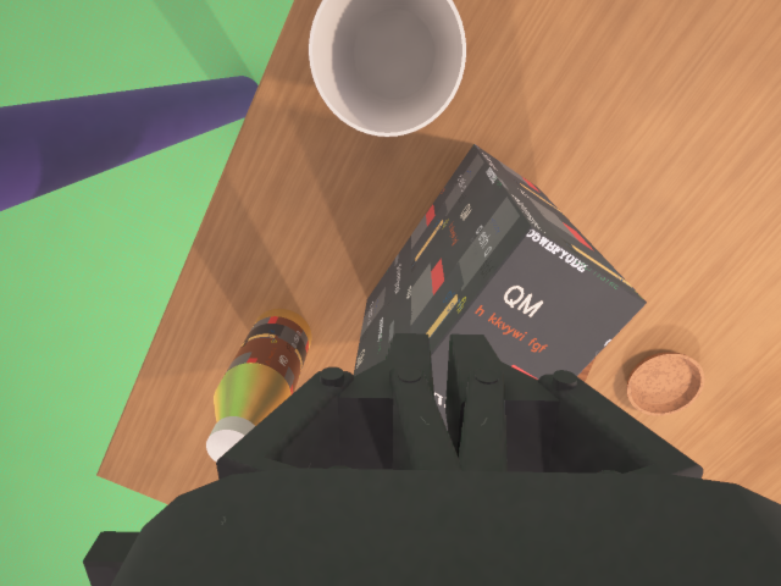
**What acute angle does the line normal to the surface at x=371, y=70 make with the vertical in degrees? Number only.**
0

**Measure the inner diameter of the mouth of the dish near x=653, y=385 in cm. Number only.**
5.9

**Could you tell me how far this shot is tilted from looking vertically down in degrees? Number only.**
25

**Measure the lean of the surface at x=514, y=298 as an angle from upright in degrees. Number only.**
90

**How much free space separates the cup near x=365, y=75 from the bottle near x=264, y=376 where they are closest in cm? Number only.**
18.1

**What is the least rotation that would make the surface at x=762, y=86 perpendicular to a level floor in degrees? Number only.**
90

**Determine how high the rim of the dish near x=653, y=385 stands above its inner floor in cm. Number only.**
0.8

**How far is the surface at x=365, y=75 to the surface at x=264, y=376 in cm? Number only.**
22.0

